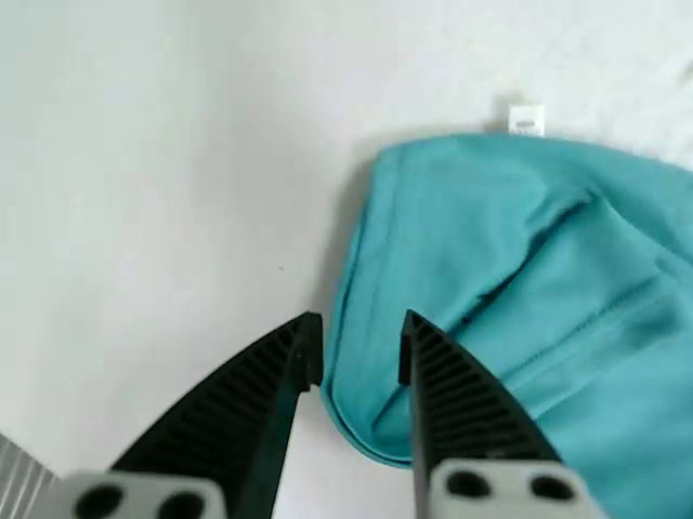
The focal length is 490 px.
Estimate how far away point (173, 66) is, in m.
0.25
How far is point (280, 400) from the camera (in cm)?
10.3
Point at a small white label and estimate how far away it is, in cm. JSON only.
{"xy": [527, 120], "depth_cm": 20.8}
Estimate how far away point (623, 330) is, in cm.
19.2
